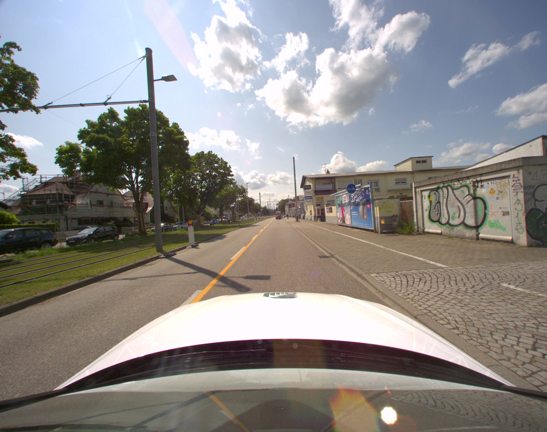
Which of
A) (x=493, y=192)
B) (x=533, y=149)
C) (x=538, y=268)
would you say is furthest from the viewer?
(x=533, y=149)

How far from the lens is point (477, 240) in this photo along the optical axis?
755 cm

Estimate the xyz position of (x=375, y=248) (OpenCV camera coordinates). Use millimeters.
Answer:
(3787, 1281, 7923)

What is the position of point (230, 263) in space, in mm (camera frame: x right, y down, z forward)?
(-1520, 1550, 6625)

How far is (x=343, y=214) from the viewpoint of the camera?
1834 cm

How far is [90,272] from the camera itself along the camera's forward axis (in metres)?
6.41

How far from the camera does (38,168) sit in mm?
13194

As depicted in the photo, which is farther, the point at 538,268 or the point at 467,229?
the point at 467,229

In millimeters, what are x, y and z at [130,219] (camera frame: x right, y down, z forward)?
(-28833, 940, 40098)

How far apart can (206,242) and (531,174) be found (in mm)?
14979

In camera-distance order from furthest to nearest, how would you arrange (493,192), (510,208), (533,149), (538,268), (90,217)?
(90,217), (533,149), (493,192), (510,208), (538,268)

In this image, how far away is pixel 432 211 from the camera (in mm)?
9784

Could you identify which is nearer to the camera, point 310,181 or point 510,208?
point 510,208

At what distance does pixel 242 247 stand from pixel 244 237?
4974 millimetres

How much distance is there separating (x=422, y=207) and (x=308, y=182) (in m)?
27.7

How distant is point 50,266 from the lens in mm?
8072

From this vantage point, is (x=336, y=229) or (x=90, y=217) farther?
(x=90, y=217)

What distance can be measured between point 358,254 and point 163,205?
182ft

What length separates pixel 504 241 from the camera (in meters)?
6.83

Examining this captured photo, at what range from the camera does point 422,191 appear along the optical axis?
10400 millimetres

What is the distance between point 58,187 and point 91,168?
2038cm

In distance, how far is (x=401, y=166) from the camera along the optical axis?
3828 cm

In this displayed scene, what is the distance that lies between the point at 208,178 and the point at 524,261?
144 ft
